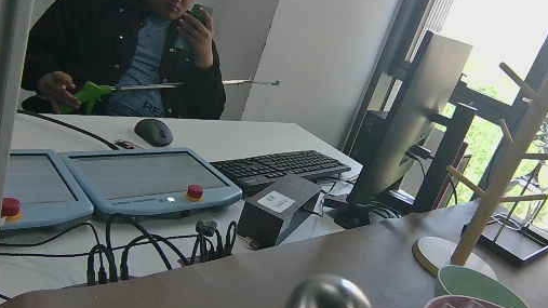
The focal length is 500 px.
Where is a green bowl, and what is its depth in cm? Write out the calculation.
Location: (455, 279)
Opposite edges: (437, 278), (521, 299)
Span in the image = sqrt((521 - 437)**2 + (299 - 278)**2) = 87 px
Physical span ~ 12.4 cm
Depth = focal length * physical span / span in the image = 500 * 12.4 / 87 = 71.3 cm
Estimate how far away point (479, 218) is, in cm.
81.9
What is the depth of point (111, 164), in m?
0.943
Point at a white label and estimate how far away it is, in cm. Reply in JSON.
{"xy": [275, 201], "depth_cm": 94.1}
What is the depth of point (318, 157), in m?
1.406
